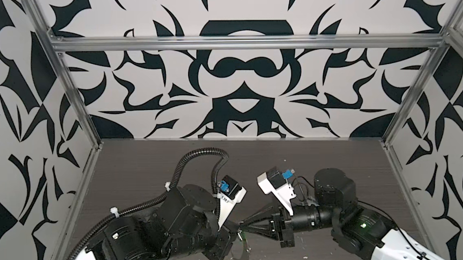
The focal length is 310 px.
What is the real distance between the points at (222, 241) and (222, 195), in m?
0.080
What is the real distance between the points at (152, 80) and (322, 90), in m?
0.605
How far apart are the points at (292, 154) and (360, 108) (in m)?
0.305
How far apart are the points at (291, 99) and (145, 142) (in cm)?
60.1
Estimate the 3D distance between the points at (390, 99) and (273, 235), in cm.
83.2
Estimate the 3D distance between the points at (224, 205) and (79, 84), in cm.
82.7
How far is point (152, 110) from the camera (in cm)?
116.7
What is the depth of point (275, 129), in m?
1.243
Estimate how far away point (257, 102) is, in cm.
115.1
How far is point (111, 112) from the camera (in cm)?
116.9
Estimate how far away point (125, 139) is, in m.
1.265
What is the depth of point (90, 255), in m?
0.411
